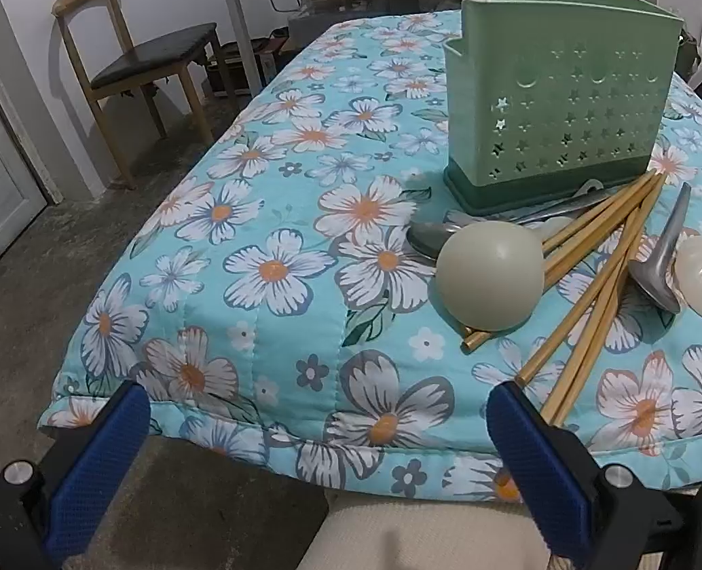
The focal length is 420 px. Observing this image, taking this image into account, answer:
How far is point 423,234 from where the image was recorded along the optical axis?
9.96 inches

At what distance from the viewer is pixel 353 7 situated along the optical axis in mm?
1113

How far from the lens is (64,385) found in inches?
10.10

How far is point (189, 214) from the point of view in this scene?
29.9cm

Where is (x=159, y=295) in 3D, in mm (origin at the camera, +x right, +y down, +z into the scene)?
(-124, 7, 251)

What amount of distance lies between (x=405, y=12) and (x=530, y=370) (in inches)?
55.50

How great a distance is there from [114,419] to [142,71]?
1.213m

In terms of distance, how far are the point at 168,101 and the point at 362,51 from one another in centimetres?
131.6

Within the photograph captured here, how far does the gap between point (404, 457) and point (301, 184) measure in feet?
0.685

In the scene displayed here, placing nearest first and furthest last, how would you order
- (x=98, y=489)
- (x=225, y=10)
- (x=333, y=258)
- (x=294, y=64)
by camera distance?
(x=98, y=489) < (x=333, y=258) < (x=294, y=64) < (x=225, y=10)

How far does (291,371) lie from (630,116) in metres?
0.295

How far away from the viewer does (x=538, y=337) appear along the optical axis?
0.203m

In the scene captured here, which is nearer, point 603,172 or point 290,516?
point 603,172

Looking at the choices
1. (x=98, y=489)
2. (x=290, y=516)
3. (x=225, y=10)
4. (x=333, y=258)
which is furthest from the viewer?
(x=225, y=10)

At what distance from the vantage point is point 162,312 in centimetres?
24.7

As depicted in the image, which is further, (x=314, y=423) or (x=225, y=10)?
(x=225, y=10)

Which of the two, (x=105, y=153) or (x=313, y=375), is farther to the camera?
(x=105, y=153)

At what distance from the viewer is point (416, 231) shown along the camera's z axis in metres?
0.256

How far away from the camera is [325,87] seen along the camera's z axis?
428 mm

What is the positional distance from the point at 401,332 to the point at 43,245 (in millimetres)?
1415

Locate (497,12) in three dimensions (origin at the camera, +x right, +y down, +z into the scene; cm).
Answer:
(8.0, -14.0, 17.4)

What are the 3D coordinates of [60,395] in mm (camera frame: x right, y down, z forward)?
(-223, 89, 259)

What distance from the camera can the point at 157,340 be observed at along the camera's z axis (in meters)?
0.248
